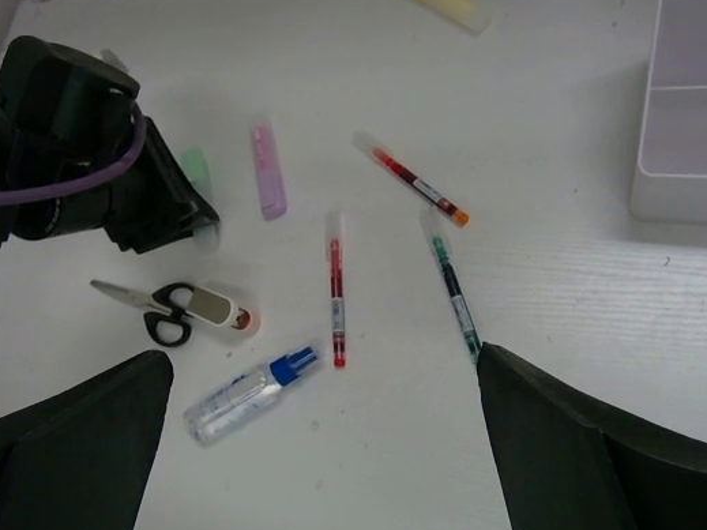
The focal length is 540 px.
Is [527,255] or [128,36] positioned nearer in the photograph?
[527,255]

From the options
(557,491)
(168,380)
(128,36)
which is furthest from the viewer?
(128,36)

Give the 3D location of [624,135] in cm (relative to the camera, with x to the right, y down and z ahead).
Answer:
(21.1, -10.0, 42.5)

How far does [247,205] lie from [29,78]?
0.821 ft

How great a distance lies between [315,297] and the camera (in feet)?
1.56

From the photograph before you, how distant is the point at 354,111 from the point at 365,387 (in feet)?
0.87

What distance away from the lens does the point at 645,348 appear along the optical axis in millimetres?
370

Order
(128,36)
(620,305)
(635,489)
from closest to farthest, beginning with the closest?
(635,489)
(620,305)
(128,36)

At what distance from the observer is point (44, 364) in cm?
56.5

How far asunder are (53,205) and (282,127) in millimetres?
269

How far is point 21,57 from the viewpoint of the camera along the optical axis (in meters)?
0.31

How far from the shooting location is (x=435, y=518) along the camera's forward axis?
0.38 m

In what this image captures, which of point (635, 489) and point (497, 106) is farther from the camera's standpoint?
point (497, 106)

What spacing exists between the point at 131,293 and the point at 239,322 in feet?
0.50

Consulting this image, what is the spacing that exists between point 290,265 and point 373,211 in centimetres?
9.0

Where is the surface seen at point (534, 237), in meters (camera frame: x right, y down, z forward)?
(0.141, -0.021, 0.423)

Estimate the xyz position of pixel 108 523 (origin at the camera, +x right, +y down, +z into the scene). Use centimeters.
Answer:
(-5.1, 5.3, 10.7)

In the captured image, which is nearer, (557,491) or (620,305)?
(557,491)

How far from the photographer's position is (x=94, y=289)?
0.57 meters

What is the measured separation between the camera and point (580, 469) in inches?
3.34

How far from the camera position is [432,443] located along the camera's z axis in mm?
398

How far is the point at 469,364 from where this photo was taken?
1.339 ft

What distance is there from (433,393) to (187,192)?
258 millimetres
